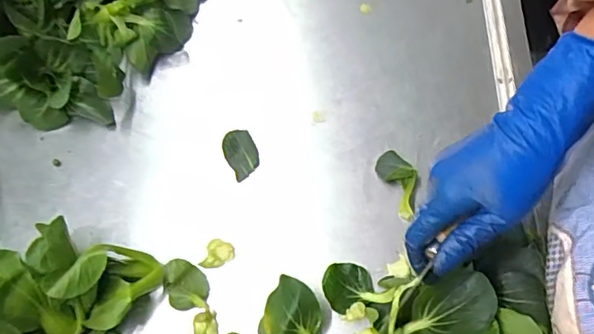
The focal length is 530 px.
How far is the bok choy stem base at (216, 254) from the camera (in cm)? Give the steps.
Edge pixels: (198, 264), (234, 248)
Physical size ~ 3.4 cm
Apparent size = sqrt((234 - 198)**2 + (264 - 248)**2) = 39 px
Distance from the camera = focal length * physical size / apparent size = 530 * 3.4 / 39 = 46.2 cm
